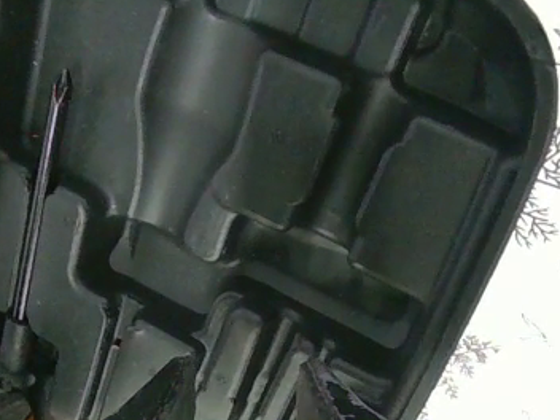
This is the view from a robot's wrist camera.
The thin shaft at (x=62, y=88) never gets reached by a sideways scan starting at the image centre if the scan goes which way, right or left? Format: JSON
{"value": "right"}
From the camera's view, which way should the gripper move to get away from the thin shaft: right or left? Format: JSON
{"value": "right"}
